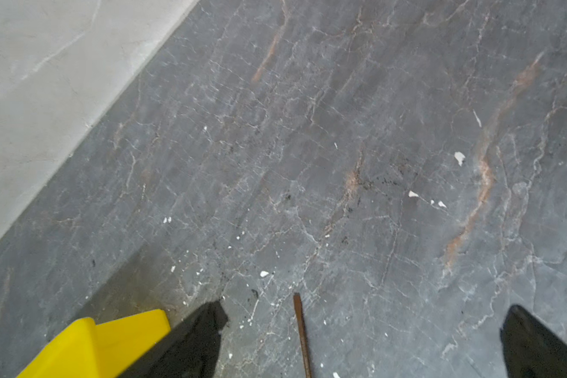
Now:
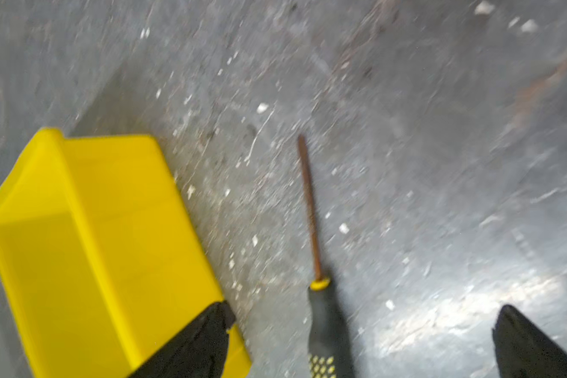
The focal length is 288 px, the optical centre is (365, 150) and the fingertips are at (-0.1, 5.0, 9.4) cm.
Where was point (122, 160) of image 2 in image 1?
[139, 336]
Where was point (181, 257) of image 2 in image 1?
out of view
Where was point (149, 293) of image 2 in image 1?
out of view
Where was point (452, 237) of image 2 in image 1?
[424, 369]
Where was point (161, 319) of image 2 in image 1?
out of view
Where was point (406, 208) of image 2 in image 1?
[385, 348]
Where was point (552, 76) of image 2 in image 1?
[462, 235]
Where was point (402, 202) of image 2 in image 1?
[381, 342]
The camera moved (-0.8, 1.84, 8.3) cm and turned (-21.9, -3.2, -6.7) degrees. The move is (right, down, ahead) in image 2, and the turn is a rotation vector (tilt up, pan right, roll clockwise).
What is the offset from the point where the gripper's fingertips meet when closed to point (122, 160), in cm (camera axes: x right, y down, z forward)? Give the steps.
Match in image 1: (139, 336)
Lens distortion: small
Without the rotation = (139, 336) rotated by (21.9, 3.2, 6.7) degrees = (180, 181)
Parallax in x = 180 - 122 = 58 px
Pixels from centre = 180 - 365 = -185 px
Depth = (focal length · move right - pixels from centre · move ahead) / parallax = (288 · (-0.8) - (-185) · 8.3) / 58 = (-230.4 - (-1535.5)) / 58 = 1305.1 / 58 = 22.5 cm
Right of the camera = (x - centre x) · depth / focal length = (122 - 365) · 22.5 / 288 = -19.0 cm
Down from the camera = (y - centre y) · depth / focal length = (160 - 150) · 22.5 / 288 = 0.8 cm
Offset = (right, down, depth) - fingertips = (-19.0, 0.8, 22.5) - (-0.1, 5.0, 9.4) = (-18.9, -4.2, 13.1) cm
Would the fingertips close on that exact spot? no
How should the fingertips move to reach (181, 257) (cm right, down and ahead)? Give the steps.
Match in image 1: out of view, so can't triangulate
Depth by eye ≈ 24.4 cm
Right of the camera ≈ -15.5 cm
Down from the camera ≈ 8.5 cm
Offset = (right, down, depth) - fingertips = (-15.5, 8.5, 24.4) - (-0.1, 5.0, 9.4) = (-15.4, 3.5, 15.0) cm
Would the fingertips close on that exact spot? no
